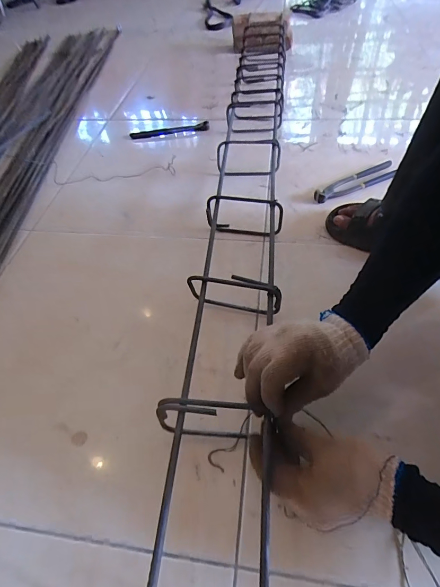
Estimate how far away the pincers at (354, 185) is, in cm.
74.1
